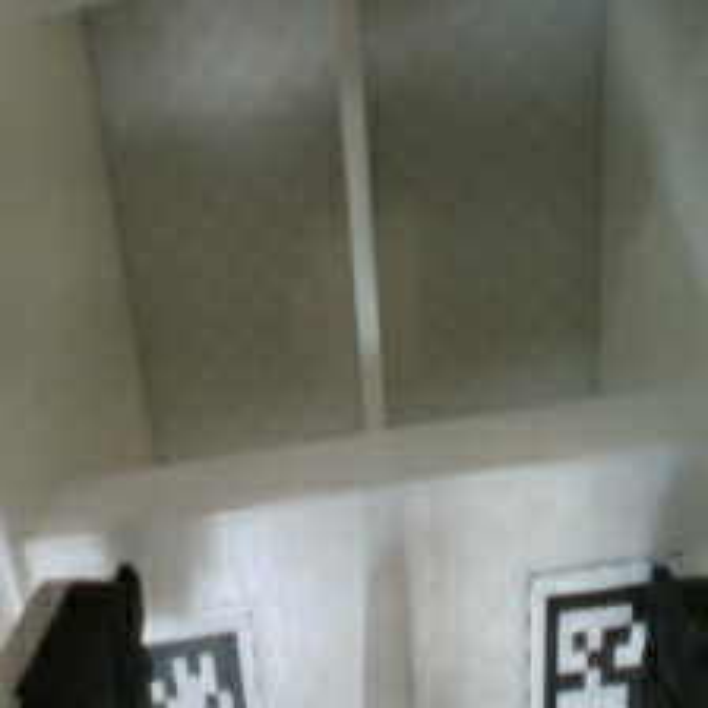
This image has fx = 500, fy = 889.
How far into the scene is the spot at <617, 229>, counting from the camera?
12.9 cm
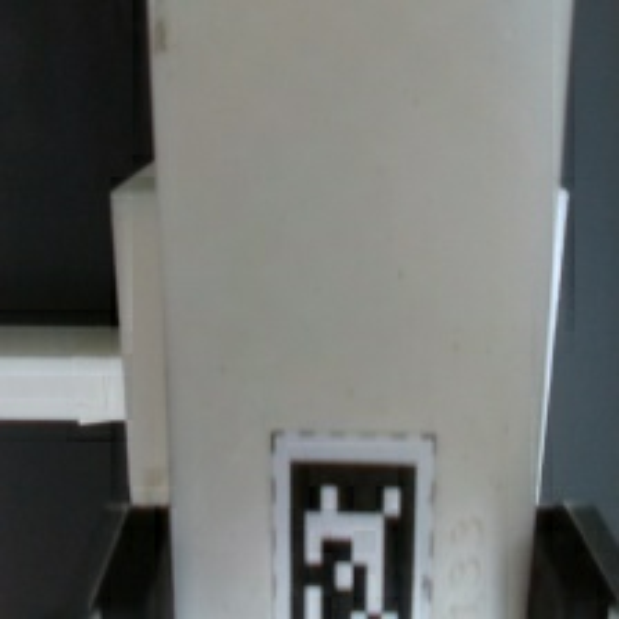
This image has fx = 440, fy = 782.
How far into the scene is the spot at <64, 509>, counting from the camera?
27.0 cm
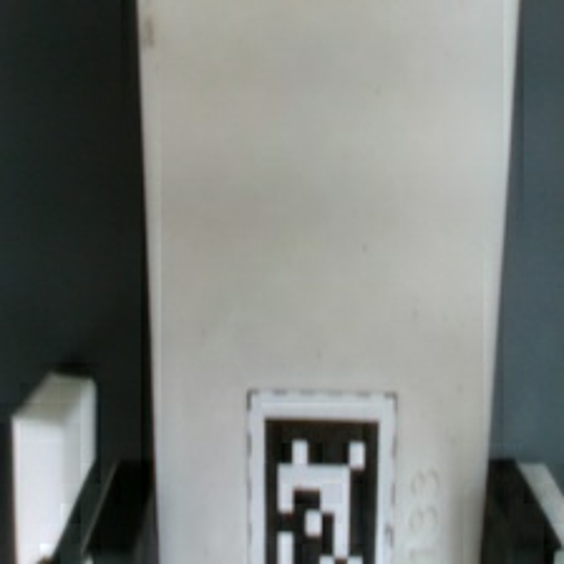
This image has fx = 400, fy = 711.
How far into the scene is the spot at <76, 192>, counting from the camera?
17.7 cm
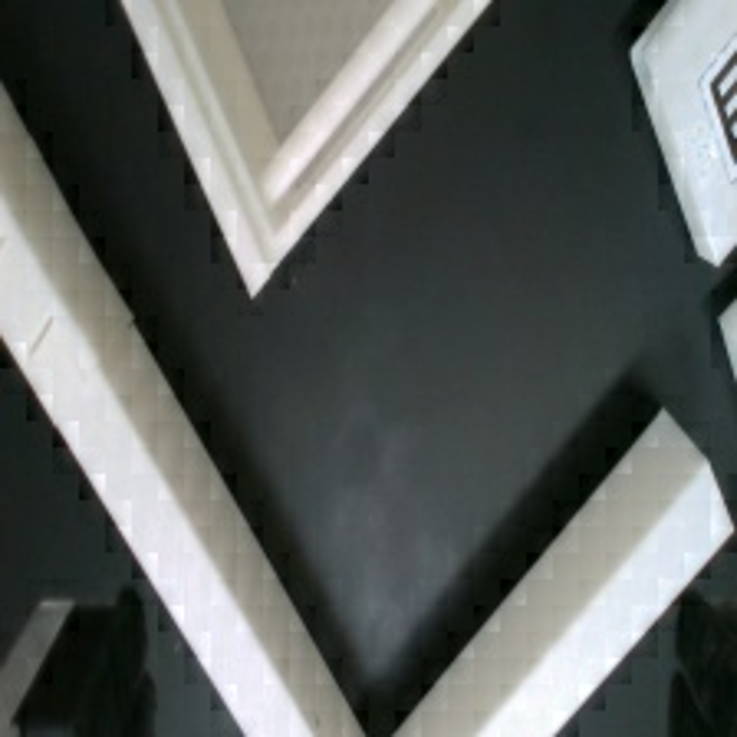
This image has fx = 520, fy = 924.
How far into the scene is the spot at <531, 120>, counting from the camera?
19.3 cm
